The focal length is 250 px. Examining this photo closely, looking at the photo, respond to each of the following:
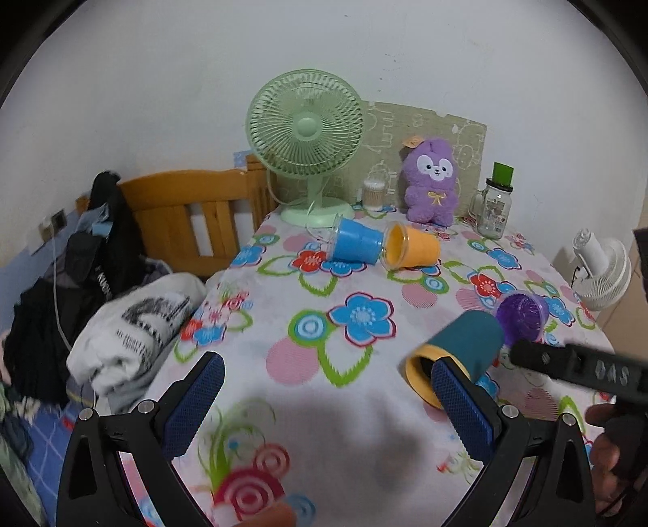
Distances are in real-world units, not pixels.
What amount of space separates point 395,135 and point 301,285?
0.470 m

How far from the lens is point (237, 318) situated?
301mm

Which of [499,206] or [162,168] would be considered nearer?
[499,206]

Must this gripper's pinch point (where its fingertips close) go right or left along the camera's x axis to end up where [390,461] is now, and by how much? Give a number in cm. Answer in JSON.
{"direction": "right", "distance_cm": 5.4}

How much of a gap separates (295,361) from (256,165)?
52.8cm

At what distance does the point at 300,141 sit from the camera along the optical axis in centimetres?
38.1

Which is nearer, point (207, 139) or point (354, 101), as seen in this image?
point (354, 101)

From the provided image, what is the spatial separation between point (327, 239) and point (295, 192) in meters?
0.247

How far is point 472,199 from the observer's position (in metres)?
0.595

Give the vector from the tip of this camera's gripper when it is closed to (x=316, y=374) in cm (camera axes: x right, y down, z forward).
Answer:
(-1.0, 5.7, 10.8)

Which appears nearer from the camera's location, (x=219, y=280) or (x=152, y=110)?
(x=219, y=280)

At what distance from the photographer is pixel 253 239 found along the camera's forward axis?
481 millimetres

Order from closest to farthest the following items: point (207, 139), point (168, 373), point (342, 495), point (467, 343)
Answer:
point (342, 495)
point (467, 343)
point (168, 373)
point (207, 139)

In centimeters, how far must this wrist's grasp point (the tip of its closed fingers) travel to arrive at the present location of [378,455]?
12.3

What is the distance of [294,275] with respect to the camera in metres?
0.378

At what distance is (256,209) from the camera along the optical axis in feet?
2.120

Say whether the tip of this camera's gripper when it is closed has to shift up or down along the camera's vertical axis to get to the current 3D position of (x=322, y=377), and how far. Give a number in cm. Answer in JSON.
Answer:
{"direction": "down", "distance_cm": 5.9}

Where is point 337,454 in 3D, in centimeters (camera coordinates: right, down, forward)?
(1.0, 14.2, 17.1)

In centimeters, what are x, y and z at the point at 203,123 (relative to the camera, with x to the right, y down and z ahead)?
(-34.7, -45.0, 53.5)

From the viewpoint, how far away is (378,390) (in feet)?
0.729

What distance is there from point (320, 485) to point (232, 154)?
2.380 feet

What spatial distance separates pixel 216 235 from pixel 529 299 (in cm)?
78.5

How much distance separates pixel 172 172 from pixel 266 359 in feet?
2.213

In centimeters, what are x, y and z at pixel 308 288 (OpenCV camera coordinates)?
(-2.6, 0.8, 35.3)

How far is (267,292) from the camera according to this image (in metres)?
0.344

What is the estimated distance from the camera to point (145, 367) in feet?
1.072

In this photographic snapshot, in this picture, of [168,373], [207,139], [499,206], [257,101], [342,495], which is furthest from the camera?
[207,139]
